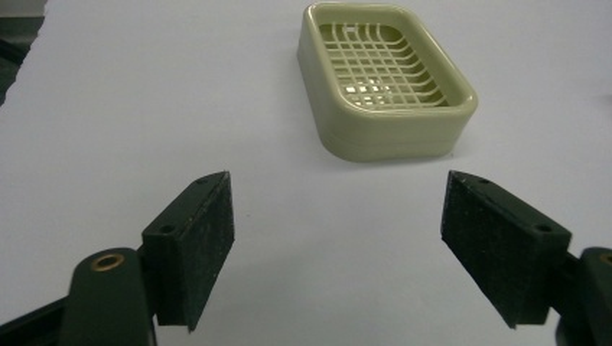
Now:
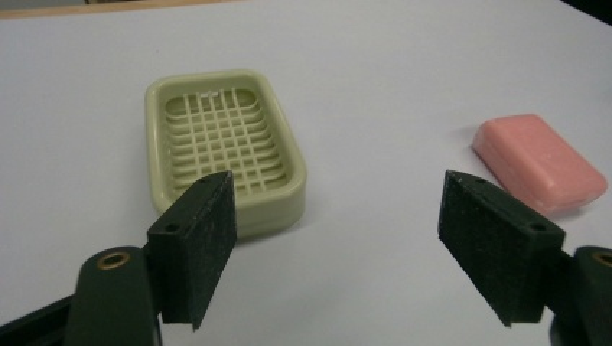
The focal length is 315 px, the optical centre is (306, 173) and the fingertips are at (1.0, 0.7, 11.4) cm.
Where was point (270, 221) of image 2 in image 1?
[426, 143]
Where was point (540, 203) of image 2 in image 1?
out of view
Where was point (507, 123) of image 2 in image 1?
out of view
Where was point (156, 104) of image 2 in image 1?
[316, 25]
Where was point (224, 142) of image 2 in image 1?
[377, 69]
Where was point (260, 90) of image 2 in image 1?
[410, 25]
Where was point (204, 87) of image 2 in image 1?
[352, 17]
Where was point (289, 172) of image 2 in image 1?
[451, 99]
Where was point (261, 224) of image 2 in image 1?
[414, 145]
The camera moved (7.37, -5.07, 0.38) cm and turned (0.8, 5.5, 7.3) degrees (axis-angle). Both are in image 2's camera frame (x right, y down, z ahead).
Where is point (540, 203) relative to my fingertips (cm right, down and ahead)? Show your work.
Same point in image 1: out of view, so can't triangulate
Depth by eye: about 20.2 cm
Right of the camera: about 15.2 cm
Down from the camera: about 2.0 cm
Offset = (right, down, depth) - fingertips = (15.2, 2.0, 20.2) - (1.0, 0.7, 11.4) = (14.2, 1.3, 8.8) cm
Would closing now pinch that exact spot? no
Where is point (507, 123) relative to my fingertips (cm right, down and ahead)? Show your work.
Same point in image 1: out of view, so can't triangulate
Depth by eye: about 23.5 cm
Right of the camera: about 15.2 cm
Down from the camera: about -3.8 cm
Offset = (right, down, depth) - fingertips = (15.2, -3.8, 23.5) - (1.0, 0.7, 11.4) = (14.2, -4.5, 12.1) cm
Would closing now pinch that exact spot? no
